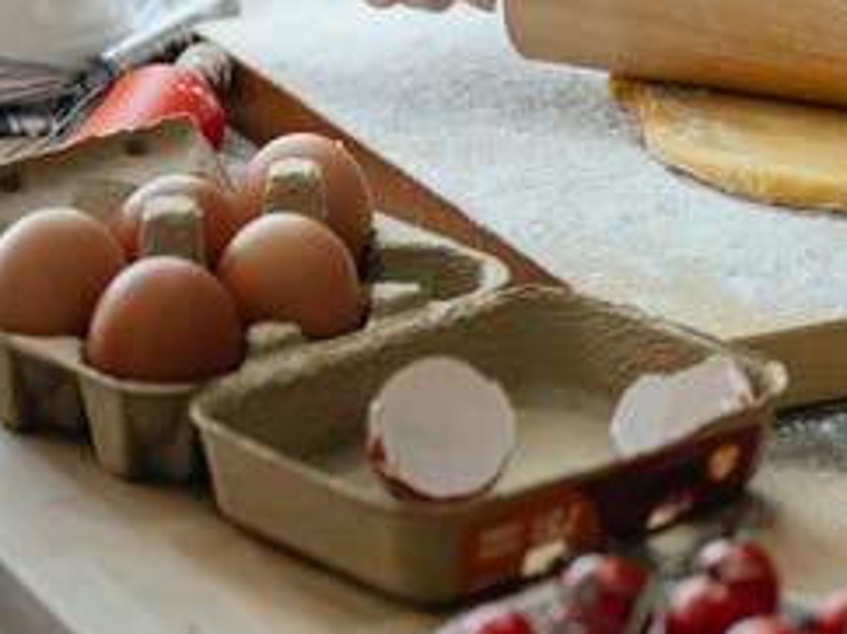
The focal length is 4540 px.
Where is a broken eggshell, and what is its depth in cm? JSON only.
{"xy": [439, 429], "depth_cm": 126.5}
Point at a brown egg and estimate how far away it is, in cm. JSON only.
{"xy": [166, 324], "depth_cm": 130.8}
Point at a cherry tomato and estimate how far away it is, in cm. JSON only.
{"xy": [705, 614], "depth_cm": 117.3}
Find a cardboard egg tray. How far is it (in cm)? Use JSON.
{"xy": [544, 471], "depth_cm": 131.6}
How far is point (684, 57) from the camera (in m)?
1.570
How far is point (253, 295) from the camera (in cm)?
133.8
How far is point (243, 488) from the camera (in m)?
1.295
